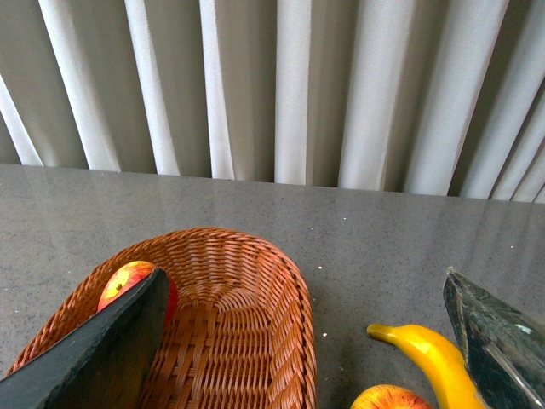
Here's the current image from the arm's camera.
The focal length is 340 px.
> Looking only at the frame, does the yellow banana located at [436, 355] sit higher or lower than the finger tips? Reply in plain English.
The yellow banana located at [436, 355] is lower in the frame.
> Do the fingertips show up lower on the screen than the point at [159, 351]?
No.
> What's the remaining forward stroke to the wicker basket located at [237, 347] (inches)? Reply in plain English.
To be level with the wicker basket located at [237, 347], the gripper must still advance 5.8 inches.
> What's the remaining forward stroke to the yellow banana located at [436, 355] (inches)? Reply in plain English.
To be level with the yellow banana located at [436, 355], the gripper must still advance 5.1 inches.
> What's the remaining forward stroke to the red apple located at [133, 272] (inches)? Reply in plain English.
To be level with the red apple located at [133, 272], the gripper must still advance 7.0 inches.
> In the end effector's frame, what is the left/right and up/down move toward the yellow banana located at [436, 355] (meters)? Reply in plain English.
In the gripper's frame, pointing the fingers straight at the yellow banana located at [436, 355] calls for a shift of 0.147 meters right and 0.209 meters down.
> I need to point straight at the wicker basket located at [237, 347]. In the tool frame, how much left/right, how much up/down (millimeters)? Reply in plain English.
In the end effector's frame, pointing the fingers straight at the wicker basket located at [237, 347] calls for a shift of 43 millimeters left and 220 millimeters down.
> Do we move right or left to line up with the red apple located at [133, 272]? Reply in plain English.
For alignment with the red apple located at [133, 272], the direction of travel is left.
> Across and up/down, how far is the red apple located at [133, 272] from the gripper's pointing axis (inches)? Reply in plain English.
The alignment correction needed for the red apple located at [133, 272] in the end effector's frame is 5.7 inches left and 5.9 inches down.
